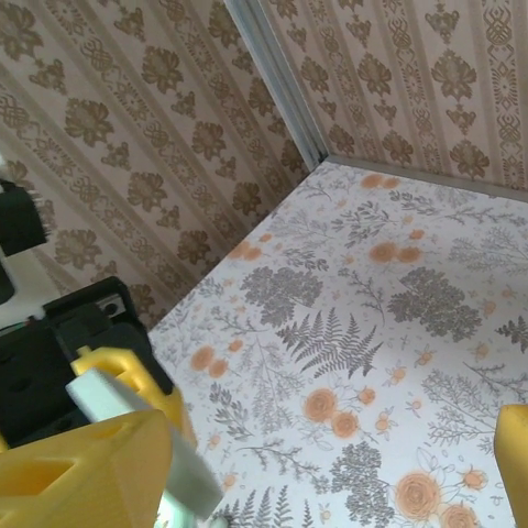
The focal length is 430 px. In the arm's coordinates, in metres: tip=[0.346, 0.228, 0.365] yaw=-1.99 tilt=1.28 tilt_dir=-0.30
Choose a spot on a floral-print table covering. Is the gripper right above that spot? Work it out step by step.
Floral-print table covering: at (348, 358)
Where the gripper would land: below the picture
Error right in the picture ≈ -0.107 m
Error up in the picture ≈ 0.265 m
Picture right, in the arm's axes = (cos(yaw), sin(yaw)) = (cos(-1.99), sin(-1.99)) = (-0.407, -0.913)
Picture up, in the arm's axes = (-sin(yaw), cos(yaw)) = (0.913, -0.407)
Move = error right * picture right + error up * picture up = -0.107 * (-0.407, -0.913) + 0.265 * (0.913, -0.407) = (0.285, -0.010) m
Goal = tip + move = (0.346, 0.228) + (0.285, -0.010) = (0.631, 0.218) m
Length of the move = sqrt(0.285^2 + (-0.010)^2) = 0.285 m
Lined up (within 0.02 m)? 0.285 >= 0.02, so no
